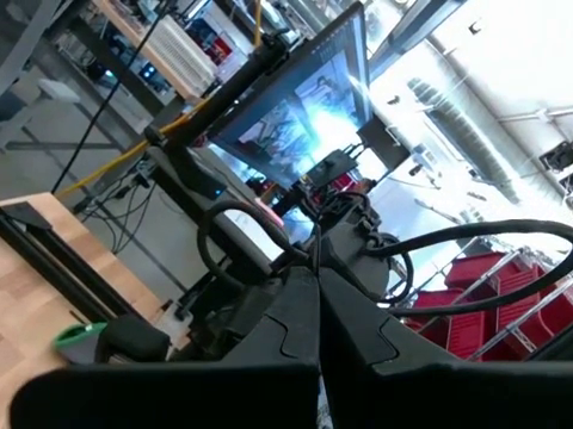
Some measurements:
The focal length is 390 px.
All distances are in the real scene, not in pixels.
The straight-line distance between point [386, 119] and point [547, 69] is 4.8 feet.
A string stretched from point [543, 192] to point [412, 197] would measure 4.0 feet.
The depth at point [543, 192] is 12.3 feet.
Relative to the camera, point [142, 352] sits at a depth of 0.8 feet.
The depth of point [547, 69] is 9.5 feet.
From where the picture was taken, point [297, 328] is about 0.2 feet away.
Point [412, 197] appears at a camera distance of 14.1 feet.
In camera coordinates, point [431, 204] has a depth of 13.8 feet.
